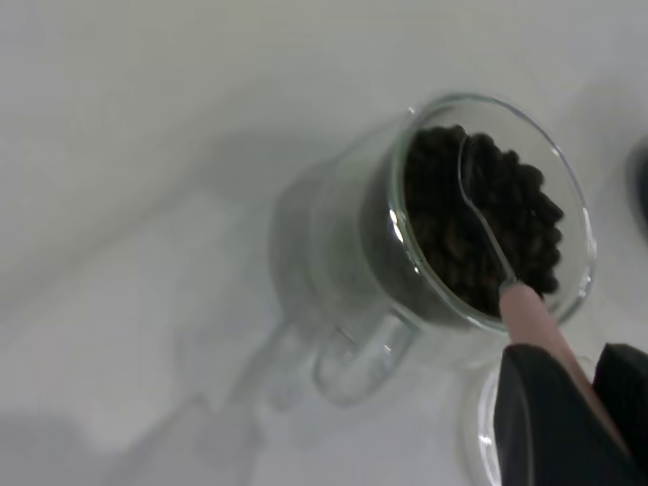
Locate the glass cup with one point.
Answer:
(334, 263)

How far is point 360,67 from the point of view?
1.061ft

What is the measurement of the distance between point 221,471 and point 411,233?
11.4 centimetres

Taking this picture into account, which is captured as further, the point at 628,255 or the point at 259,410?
the point at 628,255

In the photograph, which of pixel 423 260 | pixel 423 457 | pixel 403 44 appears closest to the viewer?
pixel 423 260

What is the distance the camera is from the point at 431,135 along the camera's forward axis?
0.754 ft

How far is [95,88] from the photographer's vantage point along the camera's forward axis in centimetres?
25.5

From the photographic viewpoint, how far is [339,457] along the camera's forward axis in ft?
0.839

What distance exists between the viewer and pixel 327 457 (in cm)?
25.3

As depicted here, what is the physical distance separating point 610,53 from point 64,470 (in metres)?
0.407

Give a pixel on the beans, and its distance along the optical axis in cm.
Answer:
(456, 243), 21.7 cm

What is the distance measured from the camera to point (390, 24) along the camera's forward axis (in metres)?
0.342

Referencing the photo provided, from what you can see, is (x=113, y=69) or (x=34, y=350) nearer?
(x=34, y=350)

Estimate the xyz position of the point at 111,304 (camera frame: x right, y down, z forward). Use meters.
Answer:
(-0.082, 0.020, 0.235)

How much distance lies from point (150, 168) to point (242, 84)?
0.207ft

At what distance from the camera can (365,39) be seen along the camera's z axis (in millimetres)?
330

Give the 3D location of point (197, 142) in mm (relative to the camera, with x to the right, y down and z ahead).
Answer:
(-58, -47, 270)

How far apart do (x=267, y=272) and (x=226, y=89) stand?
0.286 ft

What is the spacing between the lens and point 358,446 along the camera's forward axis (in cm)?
26.1
